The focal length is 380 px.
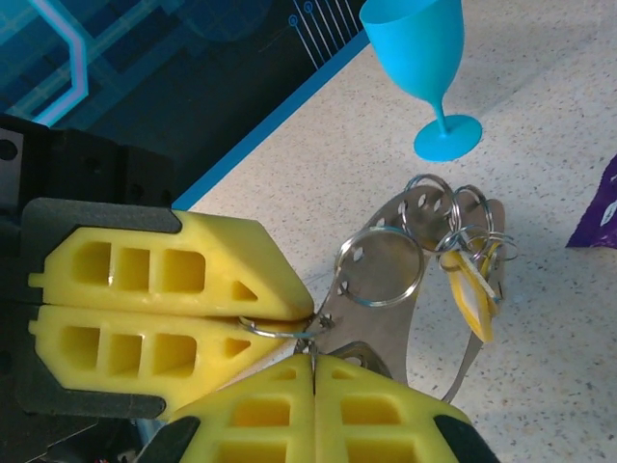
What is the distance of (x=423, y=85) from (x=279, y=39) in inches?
15.21

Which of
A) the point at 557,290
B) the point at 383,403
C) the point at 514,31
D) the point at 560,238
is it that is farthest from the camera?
the point at 514,31

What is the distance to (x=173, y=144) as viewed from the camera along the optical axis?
62.1 cm

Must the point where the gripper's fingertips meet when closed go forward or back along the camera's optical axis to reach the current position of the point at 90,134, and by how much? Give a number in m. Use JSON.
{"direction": "forward", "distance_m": 0.033}

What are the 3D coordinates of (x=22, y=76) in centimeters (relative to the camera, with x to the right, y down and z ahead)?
(-37.0, -20.4, 48.1)

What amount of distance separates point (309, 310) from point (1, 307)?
0.253 feet

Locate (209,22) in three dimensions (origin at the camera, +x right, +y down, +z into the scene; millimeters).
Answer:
(-153, -325, 572)

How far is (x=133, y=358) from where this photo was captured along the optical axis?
0.305 ft

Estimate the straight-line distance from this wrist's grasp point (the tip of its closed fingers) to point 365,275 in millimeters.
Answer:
33

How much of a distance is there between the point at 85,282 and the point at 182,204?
578 mm

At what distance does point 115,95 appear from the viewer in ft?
1.788

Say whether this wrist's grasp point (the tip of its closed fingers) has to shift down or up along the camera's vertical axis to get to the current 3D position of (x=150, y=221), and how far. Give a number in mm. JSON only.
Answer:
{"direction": "up", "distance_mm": 38}

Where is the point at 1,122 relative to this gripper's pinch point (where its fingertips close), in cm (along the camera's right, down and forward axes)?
(-9.1, -6.7, 1.5)

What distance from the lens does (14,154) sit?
0.111m

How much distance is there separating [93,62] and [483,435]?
616 millimetres

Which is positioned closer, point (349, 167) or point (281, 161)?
point (349, 167)

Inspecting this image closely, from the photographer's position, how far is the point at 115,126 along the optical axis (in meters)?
0.563

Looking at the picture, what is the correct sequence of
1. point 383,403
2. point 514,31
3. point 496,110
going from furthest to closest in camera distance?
point 514,31, point 496,110, point 383,403

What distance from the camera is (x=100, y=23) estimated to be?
1.641 feet

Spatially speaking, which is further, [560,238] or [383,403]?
[560,238]

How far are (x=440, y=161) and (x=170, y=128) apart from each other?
42.7cm

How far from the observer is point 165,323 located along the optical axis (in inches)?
3.48

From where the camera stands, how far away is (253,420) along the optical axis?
7.3 cm

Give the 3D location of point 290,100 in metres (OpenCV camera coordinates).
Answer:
(-0.035, -0.243, 0.681)

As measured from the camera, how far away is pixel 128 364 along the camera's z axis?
9.2 centimetres

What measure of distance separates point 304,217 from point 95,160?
0.342m

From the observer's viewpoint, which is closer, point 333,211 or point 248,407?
point 248,407
